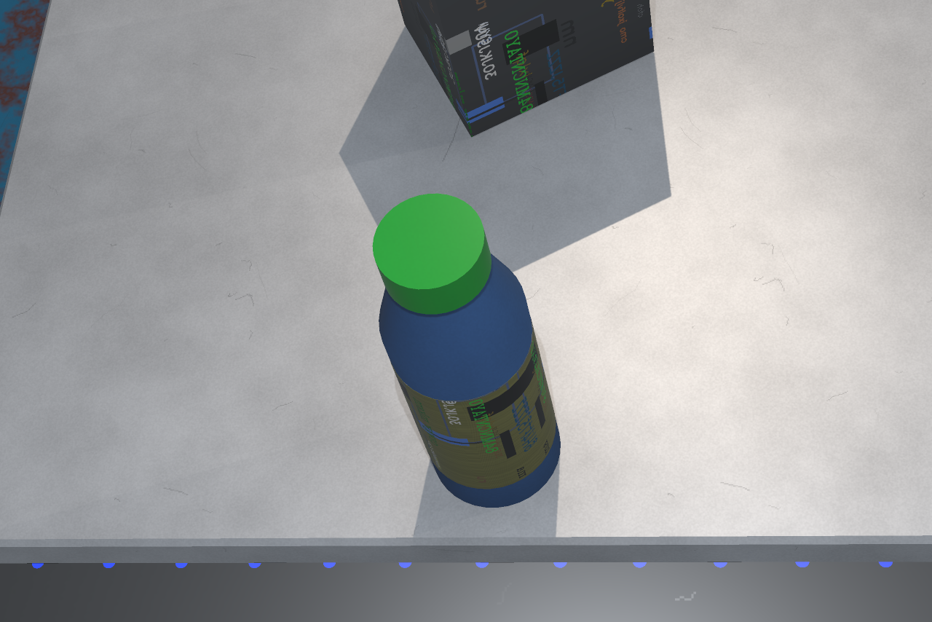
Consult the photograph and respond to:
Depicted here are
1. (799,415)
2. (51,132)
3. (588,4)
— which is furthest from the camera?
(51,132)

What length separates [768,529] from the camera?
0.517 meters

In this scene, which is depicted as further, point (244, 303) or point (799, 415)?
point (244, 303)

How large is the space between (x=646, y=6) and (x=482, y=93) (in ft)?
0.219

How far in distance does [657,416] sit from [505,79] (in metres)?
0.136

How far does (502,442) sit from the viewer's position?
1.631 ft

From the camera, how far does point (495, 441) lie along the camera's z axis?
49.5 centimetres

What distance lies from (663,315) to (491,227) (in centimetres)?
7.2

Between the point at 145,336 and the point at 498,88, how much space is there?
15.4 cm

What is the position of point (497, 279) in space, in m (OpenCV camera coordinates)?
(0.009, -0.009, 0.453)

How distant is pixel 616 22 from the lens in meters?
0.594

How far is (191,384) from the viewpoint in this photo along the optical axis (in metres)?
0.577

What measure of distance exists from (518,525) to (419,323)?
0.110 metres

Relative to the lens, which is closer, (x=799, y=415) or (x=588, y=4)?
(x=799, y=415)

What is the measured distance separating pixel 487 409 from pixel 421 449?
0.254 ft

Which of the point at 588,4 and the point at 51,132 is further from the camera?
the point at 51,132

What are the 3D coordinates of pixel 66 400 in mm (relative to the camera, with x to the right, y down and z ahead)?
(-140, 31, 582)

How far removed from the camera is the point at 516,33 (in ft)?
1.889

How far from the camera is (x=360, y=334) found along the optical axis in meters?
0.576

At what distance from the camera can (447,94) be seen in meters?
0.619

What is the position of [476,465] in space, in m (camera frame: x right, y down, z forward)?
(0.003, 0.047, 0.508)

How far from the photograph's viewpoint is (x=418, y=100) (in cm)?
62.4

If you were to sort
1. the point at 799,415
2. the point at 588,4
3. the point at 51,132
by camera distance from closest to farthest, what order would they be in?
1. the point at 799,415
2. the point at 588,4
3. the point at 51,132
